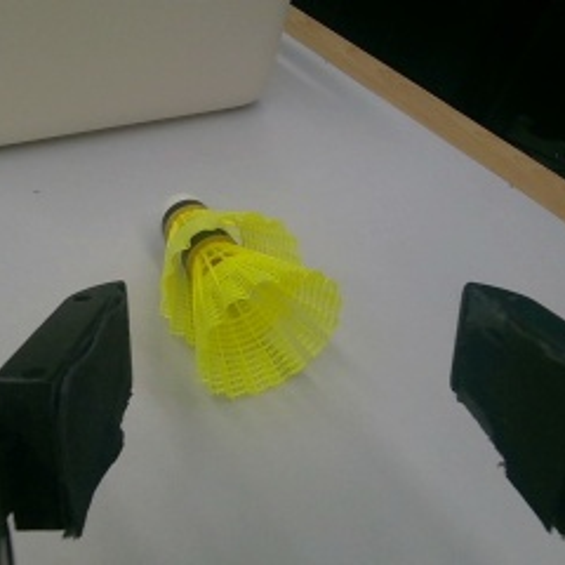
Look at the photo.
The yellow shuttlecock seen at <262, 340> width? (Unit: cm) About 6.4 centimetres
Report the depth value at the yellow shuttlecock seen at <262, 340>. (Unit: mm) About 230 millimetres
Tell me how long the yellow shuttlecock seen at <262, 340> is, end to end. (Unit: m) About 0.096 metres
